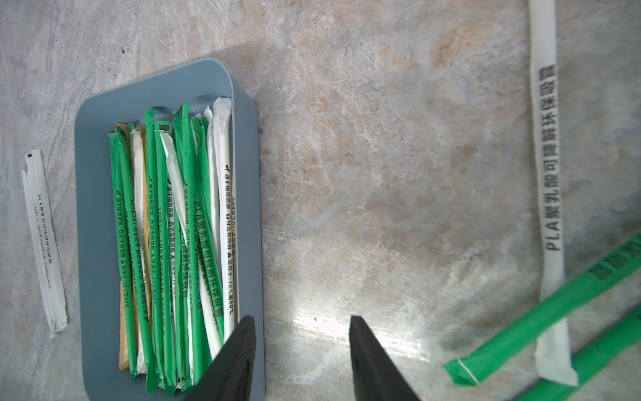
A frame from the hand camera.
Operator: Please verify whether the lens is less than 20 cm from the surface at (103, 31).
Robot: no
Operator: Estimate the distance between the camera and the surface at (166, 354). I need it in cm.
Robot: 20.4 cm
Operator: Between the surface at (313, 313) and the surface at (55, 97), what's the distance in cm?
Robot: 42.5 cm
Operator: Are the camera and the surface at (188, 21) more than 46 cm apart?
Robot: no
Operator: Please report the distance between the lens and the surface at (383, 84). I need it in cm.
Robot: 15.3 cm
